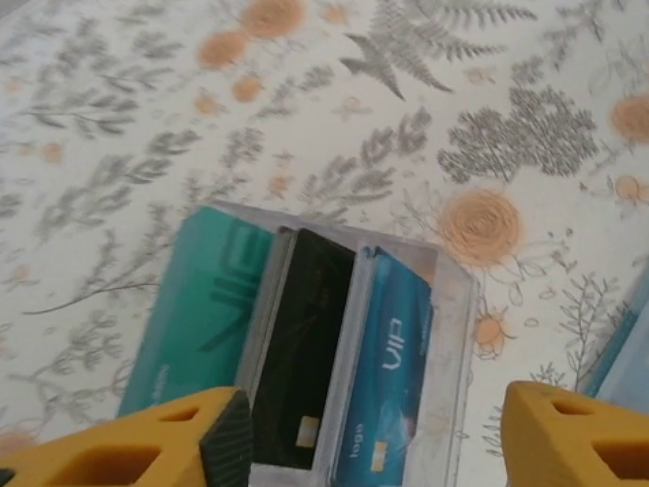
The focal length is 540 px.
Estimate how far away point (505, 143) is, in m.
0.291
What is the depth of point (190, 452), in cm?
6.9
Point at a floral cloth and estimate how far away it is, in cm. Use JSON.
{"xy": [501, 74], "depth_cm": 30.8}
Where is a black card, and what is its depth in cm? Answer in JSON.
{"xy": [302, 351], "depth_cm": 20.8}
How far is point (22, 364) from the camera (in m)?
0.277
